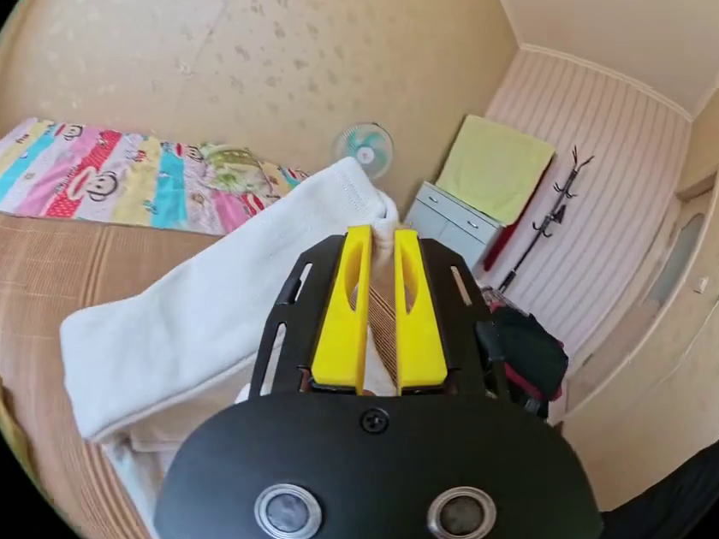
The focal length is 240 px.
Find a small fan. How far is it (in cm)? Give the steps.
Pixel: (366, 144)
Edges: (341, 133), (391, 161)
Size in pixels = √((391 - 341)² + (161 - 133)²) = 57 px
True size ≈ 44.5 cm
Depth = focal length × true size / size in pixels = 240 × 44.5 / 57 = 187.4 cm
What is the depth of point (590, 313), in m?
2.226
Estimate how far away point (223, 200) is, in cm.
95.1
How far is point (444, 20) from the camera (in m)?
1.844
